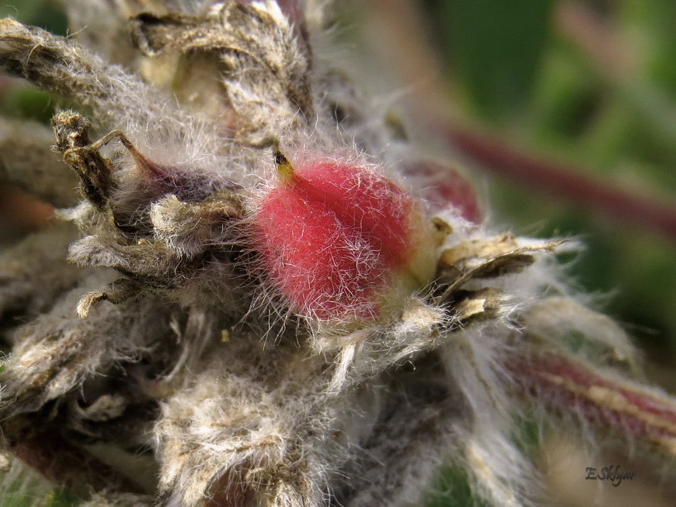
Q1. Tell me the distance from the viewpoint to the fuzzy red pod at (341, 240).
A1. roughly 71 mm

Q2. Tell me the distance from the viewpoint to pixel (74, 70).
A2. roughly 75 mm

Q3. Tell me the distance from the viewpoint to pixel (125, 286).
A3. roughly 71 mm

